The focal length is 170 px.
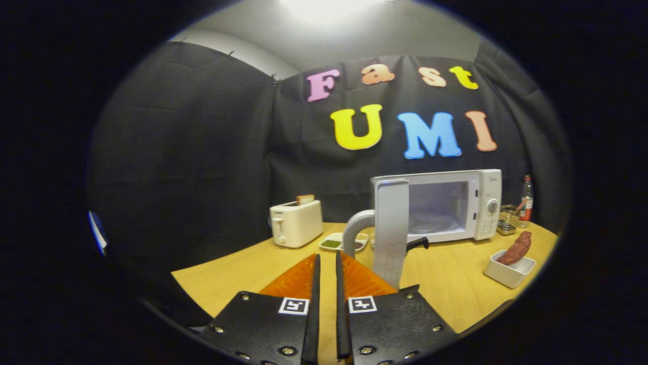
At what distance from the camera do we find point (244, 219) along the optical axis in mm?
815

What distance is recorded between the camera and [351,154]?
895mm

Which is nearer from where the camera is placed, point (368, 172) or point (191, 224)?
point (191, 224)

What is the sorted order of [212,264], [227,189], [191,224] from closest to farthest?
[212,264]
[191,224]
[227,189]

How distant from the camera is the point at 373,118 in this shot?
845mm

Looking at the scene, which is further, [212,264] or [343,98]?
[343,98]

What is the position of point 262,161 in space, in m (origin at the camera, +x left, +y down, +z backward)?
(0.412, -0.192, -0.957)

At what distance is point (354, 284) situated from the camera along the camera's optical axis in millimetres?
90

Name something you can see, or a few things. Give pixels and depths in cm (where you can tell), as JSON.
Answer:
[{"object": "food", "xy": [515, 248]}, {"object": "counter", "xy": [445, 284], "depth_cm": 21.5}, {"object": "white dish", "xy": [508, 272]}, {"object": "microwave", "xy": [445, 205]}]

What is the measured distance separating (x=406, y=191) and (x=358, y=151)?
0.794 metres

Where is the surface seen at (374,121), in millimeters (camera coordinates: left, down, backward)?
(-252, -434, -844)

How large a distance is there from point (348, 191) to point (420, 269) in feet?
2.107

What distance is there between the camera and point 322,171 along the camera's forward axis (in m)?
0.949

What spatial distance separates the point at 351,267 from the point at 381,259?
3.8cm

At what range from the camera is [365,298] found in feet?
0.215

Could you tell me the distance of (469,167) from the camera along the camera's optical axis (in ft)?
2.147

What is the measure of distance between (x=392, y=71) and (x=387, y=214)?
1207mm

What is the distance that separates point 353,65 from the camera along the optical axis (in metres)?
0.885
